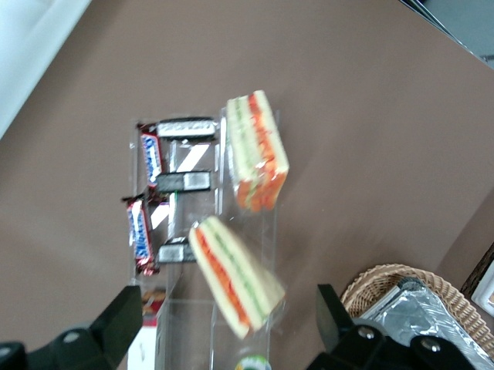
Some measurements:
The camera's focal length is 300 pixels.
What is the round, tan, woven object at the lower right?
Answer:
a wicker basket
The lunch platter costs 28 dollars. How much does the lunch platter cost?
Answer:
28 dollars
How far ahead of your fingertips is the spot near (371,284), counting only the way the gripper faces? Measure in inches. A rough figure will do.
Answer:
14 inches
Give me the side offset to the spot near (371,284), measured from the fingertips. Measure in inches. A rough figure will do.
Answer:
right: 9 inches
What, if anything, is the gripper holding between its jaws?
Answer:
The gripper isn't holding anything.
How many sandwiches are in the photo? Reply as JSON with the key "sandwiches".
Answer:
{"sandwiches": 2}
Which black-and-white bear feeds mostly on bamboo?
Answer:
the giant panda
